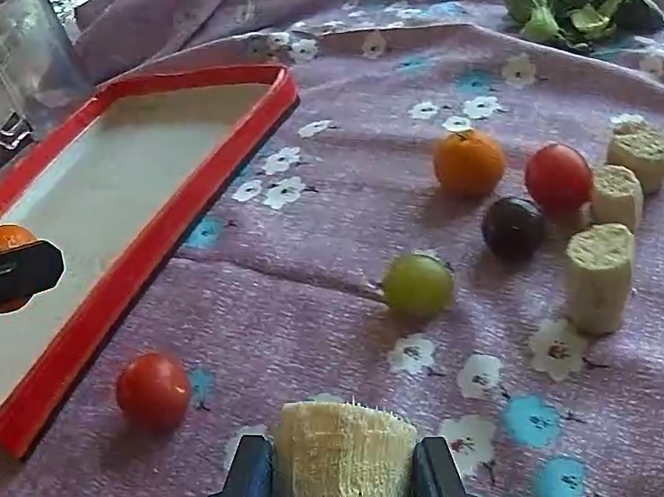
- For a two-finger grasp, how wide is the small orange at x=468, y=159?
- about 3.5 centimetres
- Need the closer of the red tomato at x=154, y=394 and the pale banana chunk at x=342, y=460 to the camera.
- the pale banana chunk
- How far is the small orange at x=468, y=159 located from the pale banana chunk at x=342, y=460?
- about 18.9 centimetres
